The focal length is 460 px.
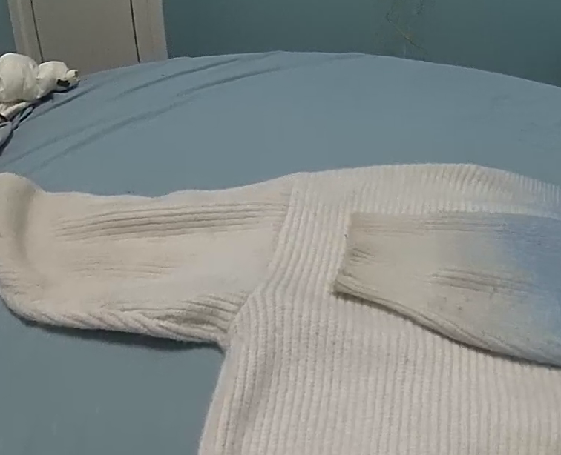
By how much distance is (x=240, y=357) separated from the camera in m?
0.288

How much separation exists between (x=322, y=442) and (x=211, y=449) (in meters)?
0.066

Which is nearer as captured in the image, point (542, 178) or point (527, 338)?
point (527, 338)

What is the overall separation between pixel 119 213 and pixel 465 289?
0.325m

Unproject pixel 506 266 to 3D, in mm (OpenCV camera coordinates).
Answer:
(183, 27, 343)

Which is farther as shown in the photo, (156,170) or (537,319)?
(156,170)

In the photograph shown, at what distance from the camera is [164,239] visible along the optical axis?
1.342ft

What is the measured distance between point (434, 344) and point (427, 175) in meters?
0.215

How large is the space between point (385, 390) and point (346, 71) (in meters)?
0.570

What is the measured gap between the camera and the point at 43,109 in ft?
2.462

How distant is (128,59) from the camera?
6.213 ft

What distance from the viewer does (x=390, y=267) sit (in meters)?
0.348

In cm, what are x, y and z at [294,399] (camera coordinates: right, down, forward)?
(0.7, 10.5, 26.9)

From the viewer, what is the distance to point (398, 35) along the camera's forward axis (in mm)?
1550

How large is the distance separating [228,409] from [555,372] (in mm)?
219

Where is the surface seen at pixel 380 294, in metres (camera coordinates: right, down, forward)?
(0.072, 0.048, 0.324)

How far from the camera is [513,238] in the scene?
37.1 cm

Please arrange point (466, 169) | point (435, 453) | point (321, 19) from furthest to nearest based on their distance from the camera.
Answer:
1. point (321, 19)
2. point (466, 169)
3. point (435, 453)

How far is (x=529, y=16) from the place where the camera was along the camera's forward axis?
134.4 centimetres

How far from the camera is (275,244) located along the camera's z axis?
1.243 ft

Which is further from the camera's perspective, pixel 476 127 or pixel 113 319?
pixel 476 127

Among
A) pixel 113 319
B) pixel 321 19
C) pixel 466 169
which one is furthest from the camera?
pixel 321 19

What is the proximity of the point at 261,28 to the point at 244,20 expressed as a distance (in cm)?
8.0
